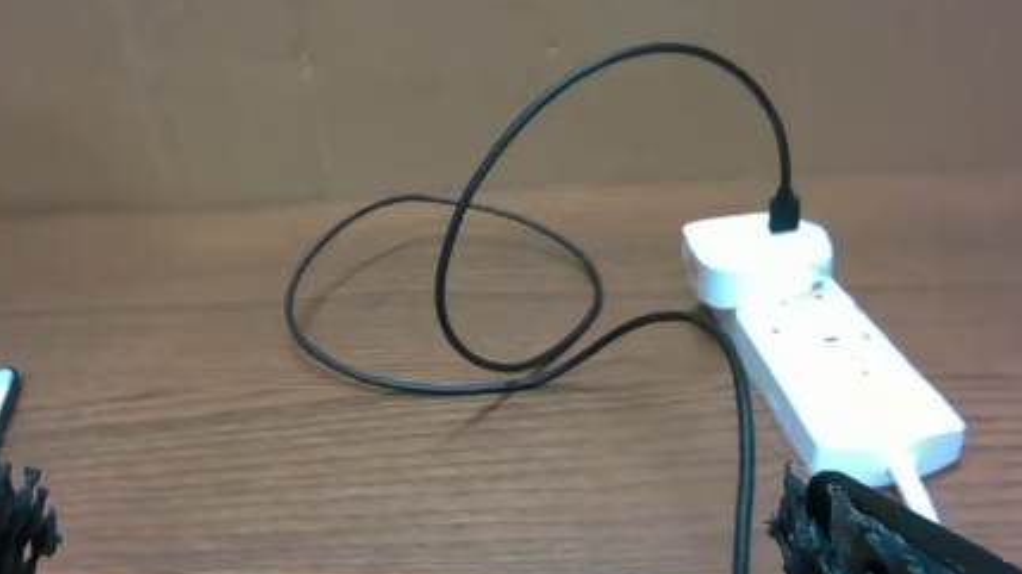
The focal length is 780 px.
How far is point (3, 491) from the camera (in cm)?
8.7
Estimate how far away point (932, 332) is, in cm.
40.7
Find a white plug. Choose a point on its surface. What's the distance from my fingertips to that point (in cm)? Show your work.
Where the fingertips would meet: pixel (422, 509), depth ≈ 9.5 cm
White plug: pixel (873, 427), depth ≈ 31.7 cm
Forward = object depth − fingertip depth = 31.7 − 9.5 = 22.2 cm
Right of the fingertips ≈ 18.5 cm
Down from the fingertips ≈ 4.8 cm
Distance = √(forward² + right² + down²) = √(22.2² + 18.5² + 4.8²) = 29.3 cm
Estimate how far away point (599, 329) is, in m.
0.440
